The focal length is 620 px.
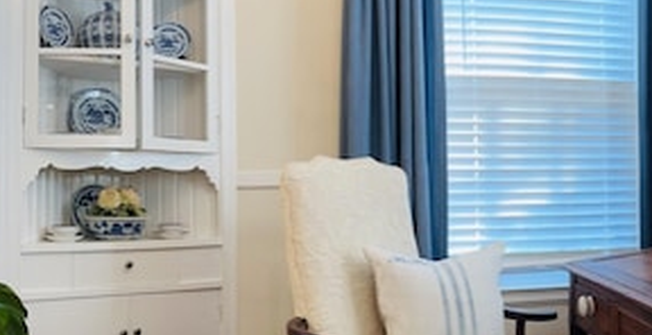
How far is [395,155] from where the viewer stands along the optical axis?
2317 mm

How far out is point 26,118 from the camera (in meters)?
2.37

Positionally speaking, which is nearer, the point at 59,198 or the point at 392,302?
the point at 392,302

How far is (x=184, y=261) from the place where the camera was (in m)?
2.49

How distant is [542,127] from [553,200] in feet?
1.02

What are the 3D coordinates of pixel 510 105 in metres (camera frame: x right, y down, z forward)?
(0.77, -0.26, 2.47)

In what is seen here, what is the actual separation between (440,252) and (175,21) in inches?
54.1

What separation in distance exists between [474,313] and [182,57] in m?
1.51

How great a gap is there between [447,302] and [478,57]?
3.84 ft

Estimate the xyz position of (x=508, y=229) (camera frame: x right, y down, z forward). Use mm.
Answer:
(763, 260, 2471)

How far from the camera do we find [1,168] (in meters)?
2.33

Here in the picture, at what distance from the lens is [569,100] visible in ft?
8.07

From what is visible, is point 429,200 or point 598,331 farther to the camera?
point 429,200

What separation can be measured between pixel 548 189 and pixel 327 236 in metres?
1.12

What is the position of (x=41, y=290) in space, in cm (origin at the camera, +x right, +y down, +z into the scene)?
(-91, 41, 236)

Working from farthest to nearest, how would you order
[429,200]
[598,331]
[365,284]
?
[429,200], [365,284], [598,331]

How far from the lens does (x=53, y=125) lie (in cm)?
258

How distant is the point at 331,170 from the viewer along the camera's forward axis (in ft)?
6.33

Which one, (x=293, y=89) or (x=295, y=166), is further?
(x=293, y=89)

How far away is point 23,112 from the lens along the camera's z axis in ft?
7.79

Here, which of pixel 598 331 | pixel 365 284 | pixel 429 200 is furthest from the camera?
pixel 429 200

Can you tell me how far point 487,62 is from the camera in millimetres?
2465

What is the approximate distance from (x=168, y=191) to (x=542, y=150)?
1509mm
